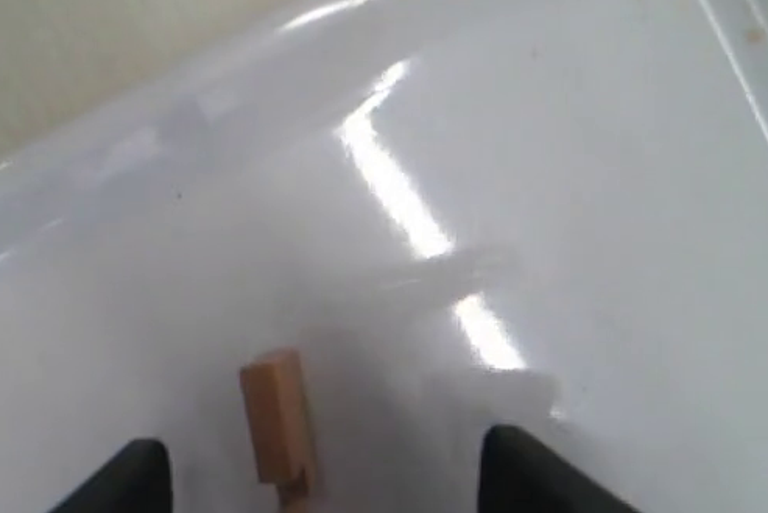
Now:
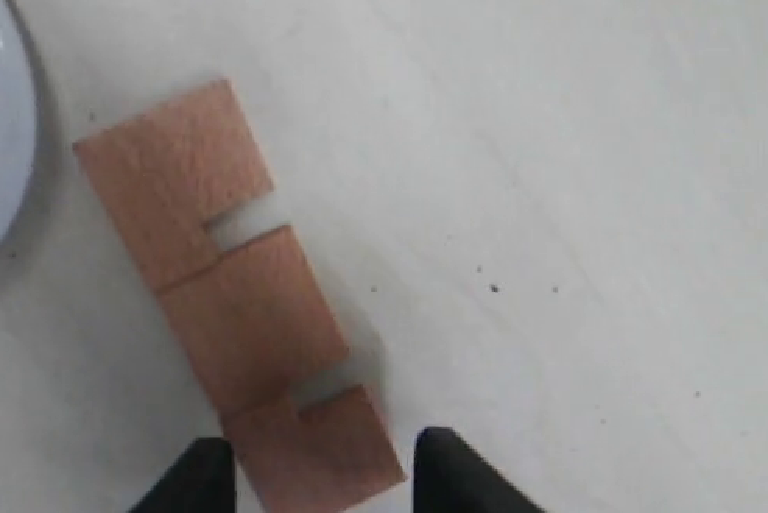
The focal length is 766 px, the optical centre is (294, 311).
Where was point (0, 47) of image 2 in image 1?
out of view
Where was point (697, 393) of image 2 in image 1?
out of view
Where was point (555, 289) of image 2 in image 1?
out of view
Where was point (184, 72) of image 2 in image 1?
out of view
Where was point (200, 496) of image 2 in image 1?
on the gripper
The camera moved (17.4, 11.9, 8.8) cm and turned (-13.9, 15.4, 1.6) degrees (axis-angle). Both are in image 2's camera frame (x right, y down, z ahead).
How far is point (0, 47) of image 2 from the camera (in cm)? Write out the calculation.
In image 1: out of view, so can't triangulate
Depth by eye ≈ 10.5 cm
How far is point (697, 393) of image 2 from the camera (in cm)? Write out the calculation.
In image 1: out of view, so can't triangulate
Depth by eye ≈ 14.7 cm
